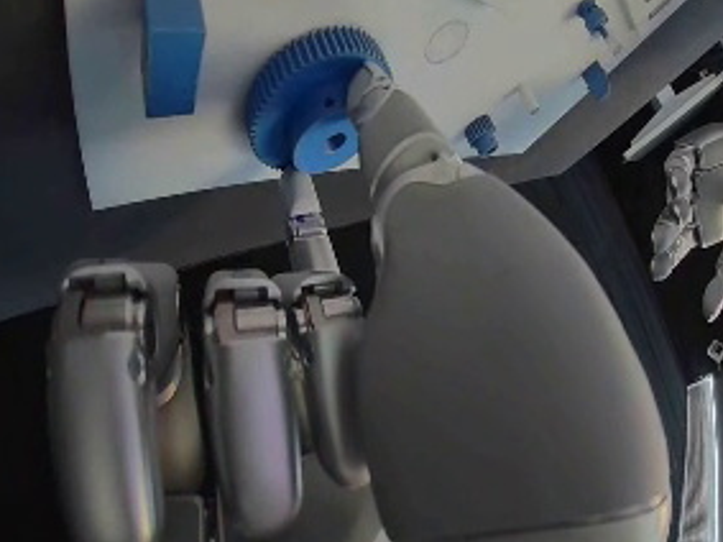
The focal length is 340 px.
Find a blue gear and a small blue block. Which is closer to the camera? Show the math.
Blue gear: pixel (297, 116), depth ≈ 11.7 cm
Small blue block: pixel (172, 21), depth ≈ 5.6 cm
Compare the depths: 5.6 < 11.7
Closer to the camera: small blue block
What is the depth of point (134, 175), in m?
0.116
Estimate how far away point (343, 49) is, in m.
0.110
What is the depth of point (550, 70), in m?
0.233
